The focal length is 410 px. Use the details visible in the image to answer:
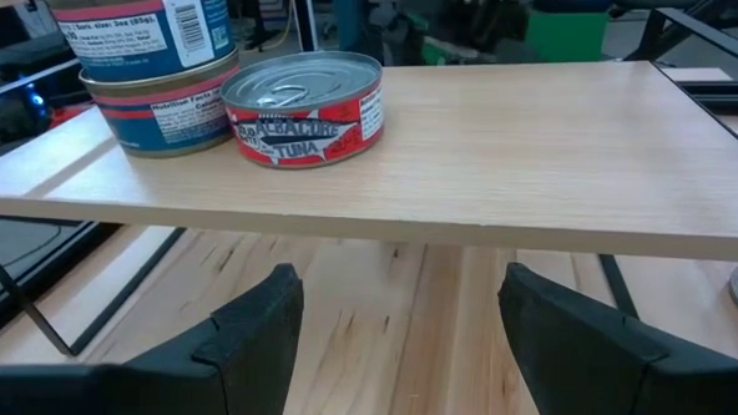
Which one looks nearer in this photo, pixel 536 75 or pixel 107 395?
pixel 107 395

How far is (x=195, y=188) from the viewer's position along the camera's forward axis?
0.599 ft

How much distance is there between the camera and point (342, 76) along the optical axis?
0.203 meters

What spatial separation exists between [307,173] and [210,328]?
12.1 cm

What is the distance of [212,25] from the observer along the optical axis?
0.641 ft

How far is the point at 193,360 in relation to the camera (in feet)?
0.191

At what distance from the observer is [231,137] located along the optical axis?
0.221m

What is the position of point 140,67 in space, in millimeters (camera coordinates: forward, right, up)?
(185, -106, 65)

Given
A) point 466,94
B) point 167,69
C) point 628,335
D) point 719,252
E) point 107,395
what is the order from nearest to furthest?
point 107,395 < point 628,335 < point 719,252 < point 167,69 < point 466,94

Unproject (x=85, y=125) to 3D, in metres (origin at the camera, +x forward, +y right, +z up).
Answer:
(0.260, -0.186, 0.054)

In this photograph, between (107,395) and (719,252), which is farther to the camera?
(719,252)

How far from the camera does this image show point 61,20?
17.8 centimetres

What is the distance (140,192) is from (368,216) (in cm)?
10.9

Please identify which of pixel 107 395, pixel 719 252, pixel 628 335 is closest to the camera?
pixel 107 395

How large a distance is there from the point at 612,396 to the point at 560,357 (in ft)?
0.045

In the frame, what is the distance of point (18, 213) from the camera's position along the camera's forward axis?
0.188 m

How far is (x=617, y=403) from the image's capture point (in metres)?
0.063

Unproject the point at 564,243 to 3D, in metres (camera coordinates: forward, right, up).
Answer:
(0.146, 0.070, -0.013)

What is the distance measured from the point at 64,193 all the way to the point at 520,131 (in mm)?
226

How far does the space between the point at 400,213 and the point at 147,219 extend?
0.366 ft

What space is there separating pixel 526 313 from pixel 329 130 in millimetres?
116

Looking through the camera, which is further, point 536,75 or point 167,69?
point 536,75

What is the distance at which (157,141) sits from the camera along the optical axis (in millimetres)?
204
